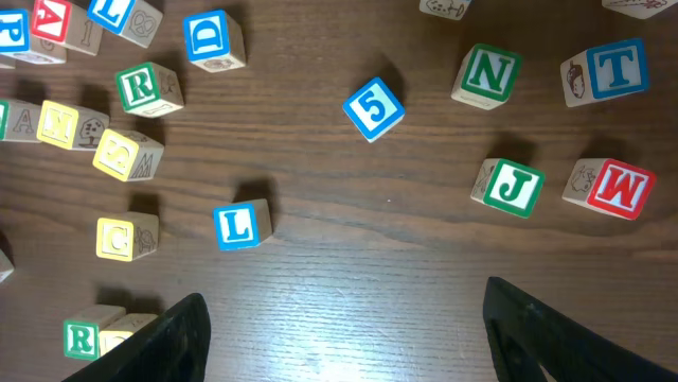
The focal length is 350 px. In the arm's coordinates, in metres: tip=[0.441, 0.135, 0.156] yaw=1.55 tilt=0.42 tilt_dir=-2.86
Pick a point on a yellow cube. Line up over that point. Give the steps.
Yellow cube: pixel (128, 155)
Spot straight below the gripper: (365, 231)
Error right in the image ~ -0.168 m
Error up in the image ~ 0.056 m
Image right, in the arm's axes = (cos(yaw), sin(yaw)) = (cos(1.55), sin(1.55)) = (0.021, 1.000)
Image up, in the arm's axes = (-sin(yaw), cos(yaw)) = (-1.000, 0.021)
Move = error right * image right + error up * image up = -0.168 * (0.021, 1.000) + 0.056 * (-1.000, 0.021) = (-0.060, -0.167) m
Goal = tip + move = (0.441, 0.135) + (-0.060, -0.167) = (0.381, -0.032) m
Distance to move = sqrt((-0.060)**2 + (-0.167)**2) = 0.177 m
Lined up before moving (within 0.02 m)? 0.177 >= 0.02, so no
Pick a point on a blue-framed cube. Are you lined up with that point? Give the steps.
Blue-framed cube: pixel (373, 107)
Spot straight below the gripper: (365, 231)
Error right in the image ~ 0.006 m
Error up in the image ~ 0.084 m
Image right, in the arm's axes = (cos(yaw), sin(yaw)) = (cos(1.55), sin(1.55)) = (0.021, 1.000)
Image up, in the arm's axes = (-sin(yaw), cos(yaw)) = (-1.000, 0.021)
Move = error right * image right + error up * image up = 0.006 * (0.021, 1.000) + 0.084 * (-1.000, 0.021) = (-0.084, 0.008) m
Goal = tip + move = (0.441, 0.135) + (-0.084, 0.008) = (0.357, 0.143) m
Distance to move = sqrt((-0.084)**2 + 0.008**2) = 0.084 m
Lined up (within 0.02 m)? 0.084 >= 0.02, so no
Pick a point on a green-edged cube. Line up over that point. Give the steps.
Green-edged cube: pixel (149, 90)
Spot straight below the gripper: (365, 231)
Error right in the image ~ -0.149 m
Error up in the image ~ 0.100 m
Image right, in the arm's axes = (cos(yaw), sin(yaw)) = (cos(1.55), sin(1.55)) = (0.021, 1.000)
Image up, in the arm's axes = (-sin(yaw), cos(yaw)) = (-1.000, 0.021)
Move = error right * image right + error up * image up = -0.149 * (0.021, 1.000) + 0.100 * (-1.000, 0.021) = (-0.103, -0.147) m
Goal = tip + move = (0.441, 0.135) + (-0.103, -0.147) = (0.338, -0.012) m
Distance to move = sqrt((-0.103)**2 + (-0.147)**2) = 0.179 m
Lined up before moving (within 0.02 m)? 0.179 >= 0.02, so no
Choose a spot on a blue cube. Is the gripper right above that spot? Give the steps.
Blue cube: pixel (213, 32)
Spot straight below the gripper: (365, 231)
Error right in the image ~ -0.101 m
Error up in the image ~ 0.137 m
Image right, in the arm's axes = (cos(yaw), sin(yaw)) = (cos(1.55), sin(1.55)) = (0.021, 1.000)
Image up, in the arm's axes = (-sin(yaw), cos(yaw)) = (-1.000, 0.021)
Move = error right * image right + error up * image up = -0.101 * (0.021, 1.000) + 0.137 * (-1.000, 0.021) = (-0.139, -0.098) m
Goal = tip + move = (0.441, 0.135) + (-0.139, -0.098) = (0.302, 0.037) m
Distance to move = sqrt((-0.139)**2 + (-0.098)**2) = 0.170 m
Lined up (within 0.02 m)? 0.170 >= 0.02, so no
